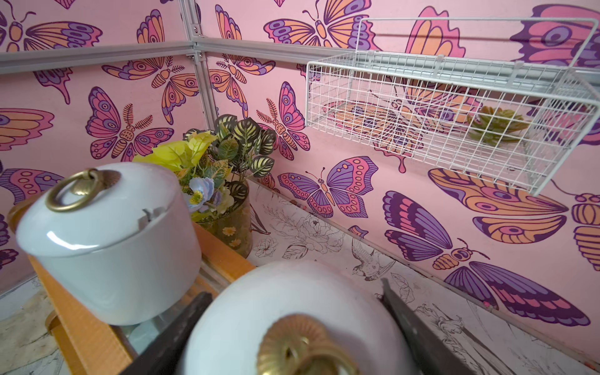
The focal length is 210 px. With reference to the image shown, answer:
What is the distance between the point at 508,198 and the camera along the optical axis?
0.36 meters

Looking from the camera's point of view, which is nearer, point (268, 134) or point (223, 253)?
point (223, 253)

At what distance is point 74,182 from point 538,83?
1.484ft

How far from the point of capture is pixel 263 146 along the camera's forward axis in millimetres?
471

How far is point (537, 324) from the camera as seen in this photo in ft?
1.35

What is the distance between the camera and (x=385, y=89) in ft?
1.33

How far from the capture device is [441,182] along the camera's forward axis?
41.8 cm

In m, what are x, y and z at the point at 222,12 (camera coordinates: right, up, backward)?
(-0.189, 0.422, -0.555)

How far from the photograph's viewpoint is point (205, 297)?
3.28 inches

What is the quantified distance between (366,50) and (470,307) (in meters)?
0.52

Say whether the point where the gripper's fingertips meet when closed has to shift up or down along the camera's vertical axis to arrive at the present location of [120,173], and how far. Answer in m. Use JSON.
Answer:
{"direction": "up", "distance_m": 0.057}

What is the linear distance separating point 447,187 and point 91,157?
84.6 cm

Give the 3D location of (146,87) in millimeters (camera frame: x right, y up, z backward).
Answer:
(-419, 254, -595)

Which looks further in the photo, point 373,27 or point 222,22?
point 222,22

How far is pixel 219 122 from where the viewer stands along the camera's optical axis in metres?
0.51

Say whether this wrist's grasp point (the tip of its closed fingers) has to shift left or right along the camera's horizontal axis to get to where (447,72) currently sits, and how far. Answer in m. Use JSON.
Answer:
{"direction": "right", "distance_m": 0.225}

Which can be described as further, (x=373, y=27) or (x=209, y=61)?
(x=209, y=61)

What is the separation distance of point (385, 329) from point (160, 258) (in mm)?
123

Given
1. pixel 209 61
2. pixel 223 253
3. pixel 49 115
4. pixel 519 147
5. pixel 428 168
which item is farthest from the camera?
pixel 209 61

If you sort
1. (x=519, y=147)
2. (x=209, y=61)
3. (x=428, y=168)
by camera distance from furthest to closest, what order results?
(x=209, y=61)
(x=428, y=168)
(x=519, y=147)

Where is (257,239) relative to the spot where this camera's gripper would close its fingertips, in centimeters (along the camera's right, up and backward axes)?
(-10.2, -8.8, -47.2)

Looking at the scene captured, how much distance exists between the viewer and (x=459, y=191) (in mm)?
404

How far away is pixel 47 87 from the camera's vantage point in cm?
45.2

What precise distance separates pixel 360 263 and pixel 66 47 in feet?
2.62

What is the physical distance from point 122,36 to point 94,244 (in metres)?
0.65

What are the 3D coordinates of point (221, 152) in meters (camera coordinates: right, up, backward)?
(-0.159, 0.065, -0.457)

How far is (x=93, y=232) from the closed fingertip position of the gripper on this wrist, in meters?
0.10
